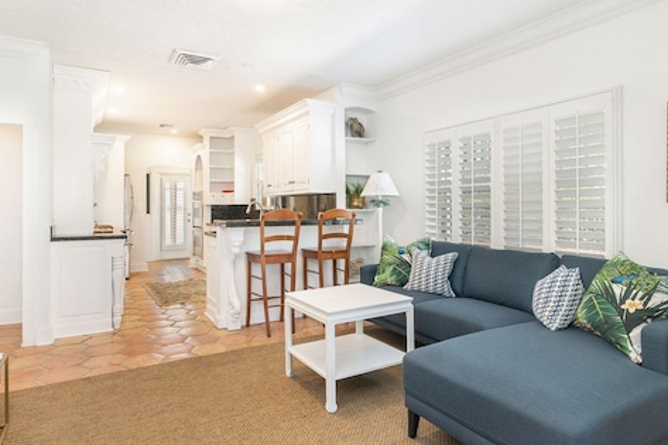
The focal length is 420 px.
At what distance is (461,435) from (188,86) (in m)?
4.66

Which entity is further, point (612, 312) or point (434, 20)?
point (434, 20)

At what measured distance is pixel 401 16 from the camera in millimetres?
3217

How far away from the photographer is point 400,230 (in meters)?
4.95

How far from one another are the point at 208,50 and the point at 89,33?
95cm

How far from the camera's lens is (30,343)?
3.82 m

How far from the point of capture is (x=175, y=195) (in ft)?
29.0

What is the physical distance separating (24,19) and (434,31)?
3221 millimetres

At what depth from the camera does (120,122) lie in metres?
7.16

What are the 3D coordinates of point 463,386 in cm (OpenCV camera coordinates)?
(58, 73, 191)

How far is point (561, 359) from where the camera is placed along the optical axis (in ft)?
6.67

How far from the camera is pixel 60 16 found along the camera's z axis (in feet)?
10.4

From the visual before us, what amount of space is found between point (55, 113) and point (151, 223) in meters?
4.63

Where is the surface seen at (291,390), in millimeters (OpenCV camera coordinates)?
(-278, 1109, 2819)

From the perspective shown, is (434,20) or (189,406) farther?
(434,20)

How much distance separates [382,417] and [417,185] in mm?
2768

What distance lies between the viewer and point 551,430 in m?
1.55

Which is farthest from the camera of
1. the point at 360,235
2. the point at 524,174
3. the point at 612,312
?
the point at 360,235

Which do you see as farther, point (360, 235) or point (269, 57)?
point (360, 235)

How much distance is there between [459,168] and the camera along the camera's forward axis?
4140 mm

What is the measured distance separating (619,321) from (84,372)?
11.7 ft

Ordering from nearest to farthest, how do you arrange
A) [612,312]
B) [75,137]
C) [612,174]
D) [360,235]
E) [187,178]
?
1. [612,312]
2. [612,174]
3. [75,137]
4. [360,235]
5. [187,178]

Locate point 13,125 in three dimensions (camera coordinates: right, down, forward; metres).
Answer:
(-2.83, -0.86, 3.73)
